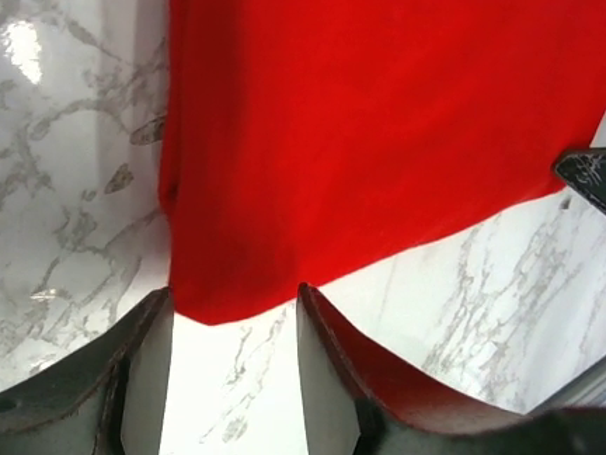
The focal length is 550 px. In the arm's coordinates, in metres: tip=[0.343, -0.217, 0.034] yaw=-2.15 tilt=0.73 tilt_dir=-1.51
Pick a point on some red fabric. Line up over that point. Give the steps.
Red fabric: pixel (390, 58)
Spot straight below the gripper: (205, 279)
Error right in the image ≈ 0.071 m
Error up in the image ≈ 0.055 m
Image right, in the arm's axes = (cos(yaw), sin(yaw)) = (cos(-2.15), sin(-2.15)) = (-0.547, -0.837)
Image up, in the arm's axes = (-sin(yaw), cos(yaw)) = (0.837, -0.547)
Move = error right × image right + error up × image up = 0.071 × (-0.547, -0.837) + 0.055 × (0.837, -0.547) = (0.007, -0.090) m
Target = tip + move = (0.343, -0.217) + (0.007, -0.090) = (0.350, -0.307) m
Distance to move = √(0.007² + (-0.090)²) = 0.090 m
Lined up already (within 0.02 m)? 0.090 ≥ 0.02, so no
